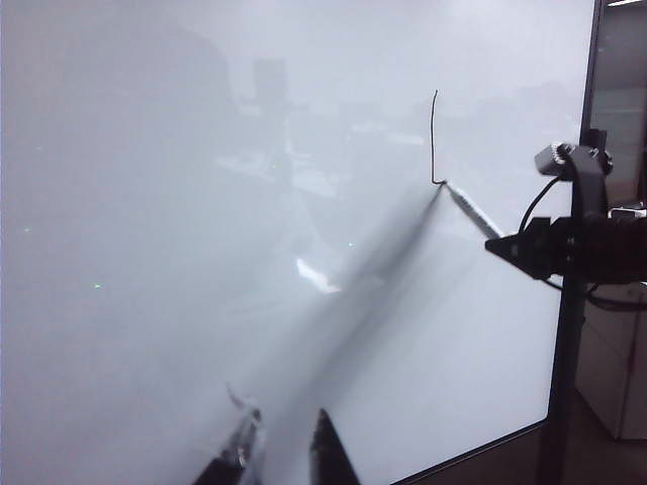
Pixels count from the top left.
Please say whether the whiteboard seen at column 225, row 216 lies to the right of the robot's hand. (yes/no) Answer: No
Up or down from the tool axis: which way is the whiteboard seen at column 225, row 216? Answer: Shift down.
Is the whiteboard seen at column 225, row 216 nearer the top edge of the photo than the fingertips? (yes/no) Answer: Yes.
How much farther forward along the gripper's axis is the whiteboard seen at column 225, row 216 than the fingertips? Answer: 335 mm ahead.
